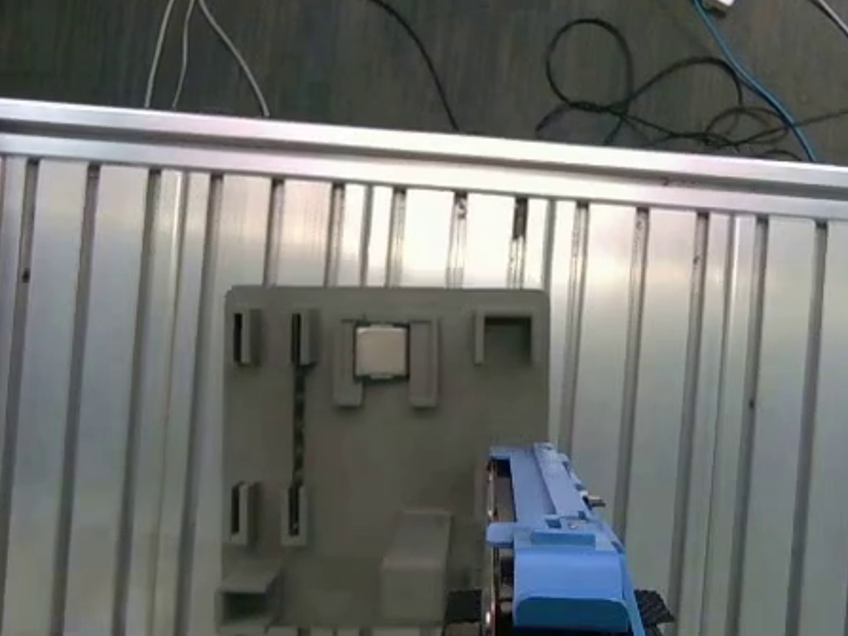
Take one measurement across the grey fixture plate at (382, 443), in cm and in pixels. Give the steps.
True span ≈ 21.5 cm
Opposite edges: (377, 627), (387, 289)
Span in the image = √((387 − 377)² + (627 − 289)²) = 338 px
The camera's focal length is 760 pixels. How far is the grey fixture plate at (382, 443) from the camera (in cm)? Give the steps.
Depth = focal length × true span ÷ span in the image = 760 × 21.5 ÷ 338 = 48.3 cm
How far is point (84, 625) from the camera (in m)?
0.48
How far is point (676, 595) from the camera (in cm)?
49.5
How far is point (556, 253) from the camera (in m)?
0.49
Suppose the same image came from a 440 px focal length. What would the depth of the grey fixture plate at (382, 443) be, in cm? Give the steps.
Depth = focal length × true span ÷ span in the image = 440 × 21.5 ÷ 338 = 28.0 cm
